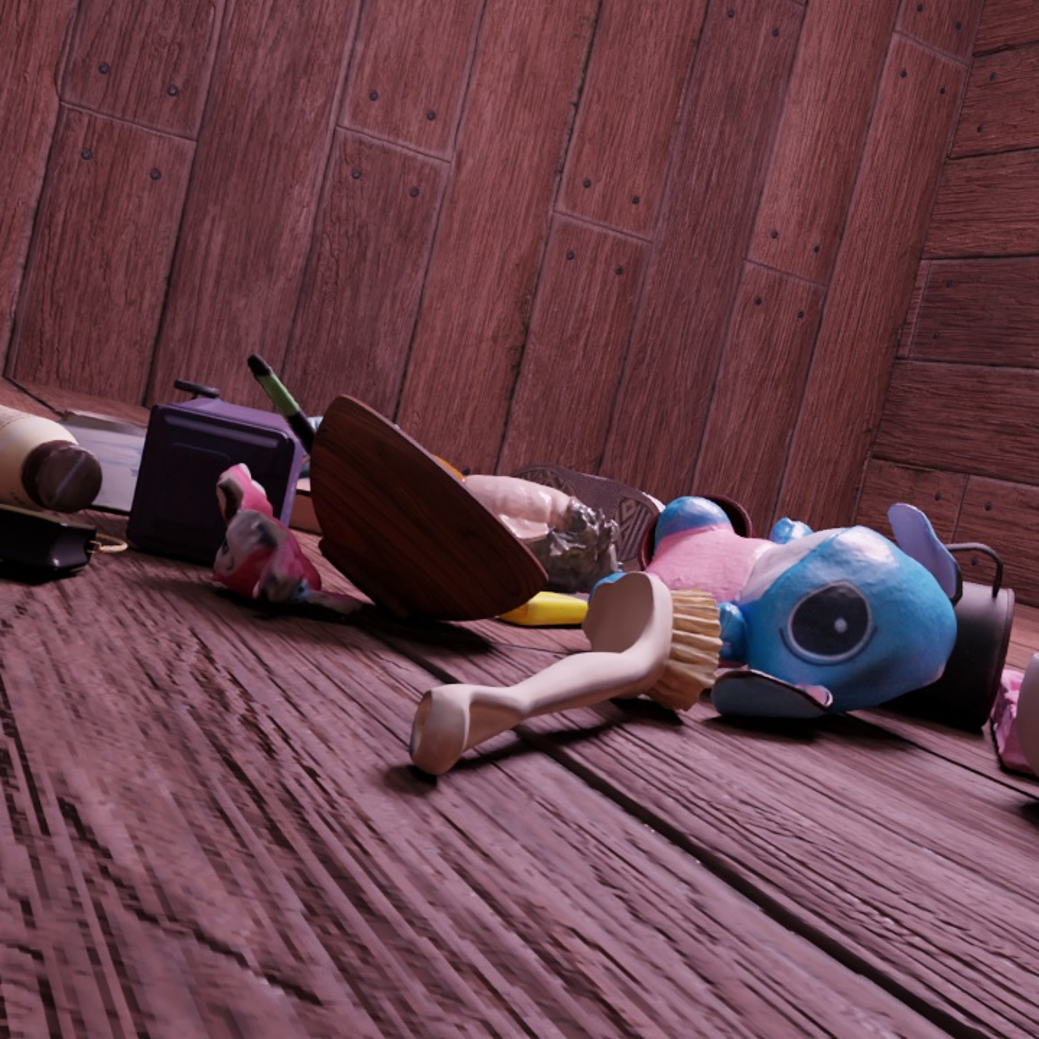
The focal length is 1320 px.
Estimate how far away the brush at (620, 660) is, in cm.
52.2
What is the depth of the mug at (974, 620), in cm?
80.4
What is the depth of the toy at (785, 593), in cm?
72.1
